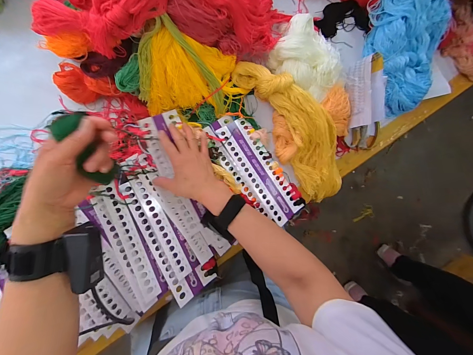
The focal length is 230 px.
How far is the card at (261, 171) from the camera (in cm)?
49.9
